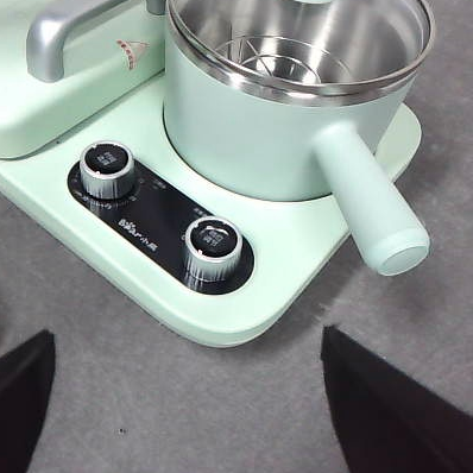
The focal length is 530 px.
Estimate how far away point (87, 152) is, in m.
0.329
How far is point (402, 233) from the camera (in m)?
0.250
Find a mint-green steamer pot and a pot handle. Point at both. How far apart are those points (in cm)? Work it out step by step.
Mint-green steamer pot: at (288, 88), depth: about 27.6 cm
Pot handle: at (390, 238), depth: about 25.1 cm
Difference across the image: about 8.8 cm
Depth difference = 27.6 - 25.1 = 2.5 cm
Straight-line distance = sqrt(difference across the image^2 + depth difference^2) = sqrt(8.8^2 + 2.5^2) = 9.1 cm
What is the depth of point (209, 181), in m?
0.351
